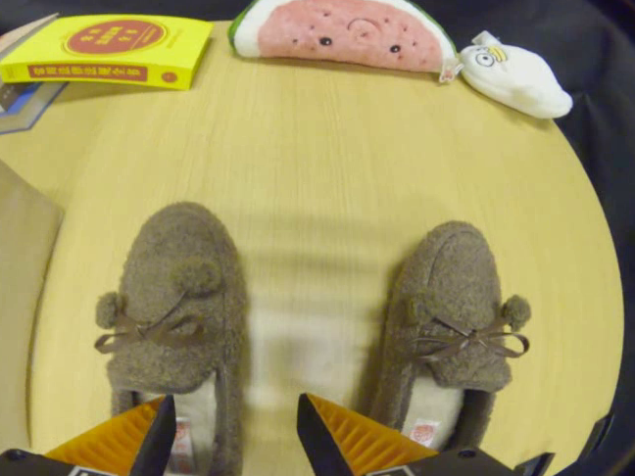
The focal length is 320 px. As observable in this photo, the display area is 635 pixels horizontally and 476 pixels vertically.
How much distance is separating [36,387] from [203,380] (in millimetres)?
156

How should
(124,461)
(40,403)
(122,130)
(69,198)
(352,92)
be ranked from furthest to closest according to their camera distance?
1. (352,92)
2. (122,130)
3. (69,198)
4. (40,403)
5. (124,461)

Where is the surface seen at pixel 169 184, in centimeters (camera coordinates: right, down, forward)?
(-12.2, -5.4, 24.1)

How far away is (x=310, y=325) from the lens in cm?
20.6

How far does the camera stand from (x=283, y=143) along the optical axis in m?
0.287

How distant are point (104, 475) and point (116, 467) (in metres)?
0.011

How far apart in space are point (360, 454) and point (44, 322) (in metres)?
0.236

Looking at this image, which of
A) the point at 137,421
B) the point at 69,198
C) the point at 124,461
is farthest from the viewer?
the point at 69,198

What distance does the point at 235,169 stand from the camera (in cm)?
26.0

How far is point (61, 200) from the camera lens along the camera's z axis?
214 millimetres

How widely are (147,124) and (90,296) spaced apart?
20.8cm

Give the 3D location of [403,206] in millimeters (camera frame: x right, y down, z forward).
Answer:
(78, -33, 276)

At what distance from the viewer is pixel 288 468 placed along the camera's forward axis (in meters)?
0.153

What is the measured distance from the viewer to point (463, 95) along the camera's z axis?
410 mm

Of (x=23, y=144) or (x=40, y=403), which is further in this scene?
(x=23, y=144)

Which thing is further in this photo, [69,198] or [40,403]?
[69,198]

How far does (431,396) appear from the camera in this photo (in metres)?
0.148

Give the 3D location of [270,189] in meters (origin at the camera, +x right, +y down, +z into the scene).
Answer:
(-0.037, -0.046, 0.256)

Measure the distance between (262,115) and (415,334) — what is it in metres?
0.274

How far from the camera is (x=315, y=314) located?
21.1cm

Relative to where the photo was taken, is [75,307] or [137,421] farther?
[75,307]

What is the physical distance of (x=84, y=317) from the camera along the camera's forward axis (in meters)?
0.173

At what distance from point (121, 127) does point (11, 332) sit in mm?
254
